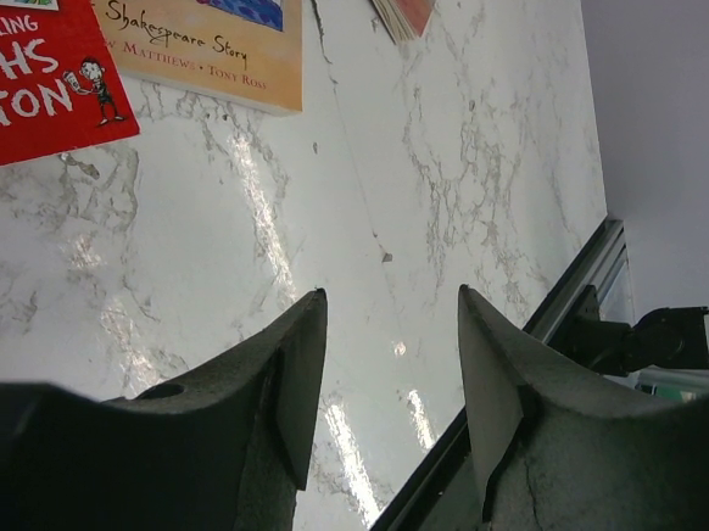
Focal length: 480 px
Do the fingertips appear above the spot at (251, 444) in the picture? yes
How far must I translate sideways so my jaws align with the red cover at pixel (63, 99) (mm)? 106 mm to the left
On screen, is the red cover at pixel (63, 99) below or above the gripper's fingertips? above
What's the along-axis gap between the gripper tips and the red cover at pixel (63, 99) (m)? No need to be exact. ~0.05 m
